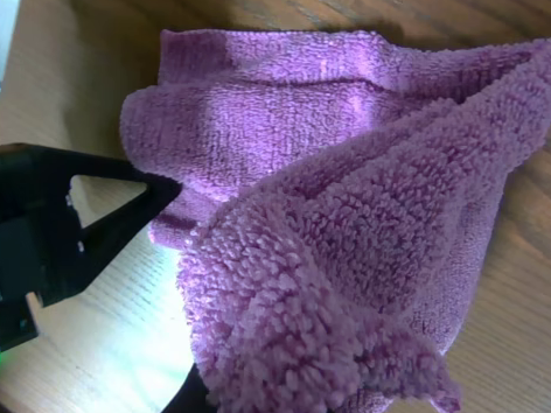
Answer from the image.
* **d(the surface at (266, 356), the surface at (86, 351)):** 27.4 cm
* **nearest to cam (the surface at (266, 356)|the surface at (441, 21)):** The surface at (266, 356)
* **the surface at (18, 387) depth:** 32.5 cm
* **the surface at (86, 351) camera range:** 28.3 cm
* **camera distance difference the surface at (312, 109) vs the surface at (389, 289):** 7.1 cm
